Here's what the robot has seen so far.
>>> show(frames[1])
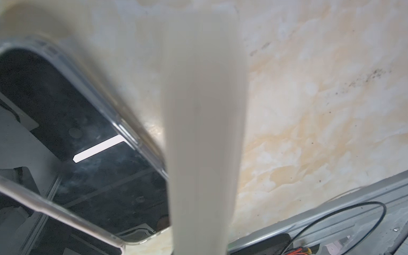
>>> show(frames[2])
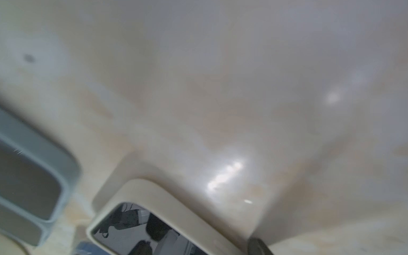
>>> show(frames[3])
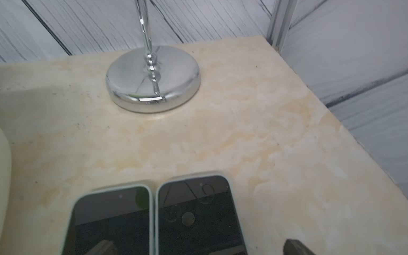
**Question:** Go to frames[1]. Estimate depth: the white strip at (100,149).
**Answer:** Approximately 10.4 centimeters.

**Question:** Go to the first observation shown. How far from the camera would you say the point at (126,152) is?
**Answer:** Approximately 11.0 centimeters.

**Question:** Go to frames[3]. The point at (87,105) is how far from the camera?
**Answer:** Approximately 24.2 centimeters.

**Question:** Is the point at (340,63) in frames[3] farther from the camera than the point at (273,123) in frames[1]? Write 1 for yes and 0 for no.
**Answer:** 1

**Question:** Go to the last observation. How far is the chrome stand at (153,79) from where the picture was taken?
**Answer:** Approximately 25.4 centimeters.

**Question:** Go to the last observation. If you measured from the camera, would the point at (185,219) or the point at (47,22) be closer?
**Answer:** The point at (185,219).

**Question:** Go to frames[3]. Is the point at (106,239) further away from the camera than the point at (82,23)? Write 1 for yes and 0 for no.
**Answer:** 0

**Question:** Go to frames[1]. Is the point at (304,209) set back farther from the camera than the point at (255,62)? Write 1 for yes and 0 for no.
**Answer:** 1

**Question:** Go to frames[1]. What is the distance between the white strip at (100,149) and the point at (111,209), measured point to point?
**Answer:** Approximately 5.5 centimeters.

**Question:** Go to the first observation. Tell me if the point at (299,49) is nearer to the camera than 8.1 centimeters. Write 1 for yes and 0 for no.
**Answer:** 0

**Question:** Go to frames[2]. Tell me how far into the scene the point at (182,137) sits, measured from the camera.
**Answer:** Approximately 6.5 centimeters.

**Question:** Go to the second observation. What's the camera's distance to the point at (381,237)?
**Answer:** Approximately 6.8 centimeters.

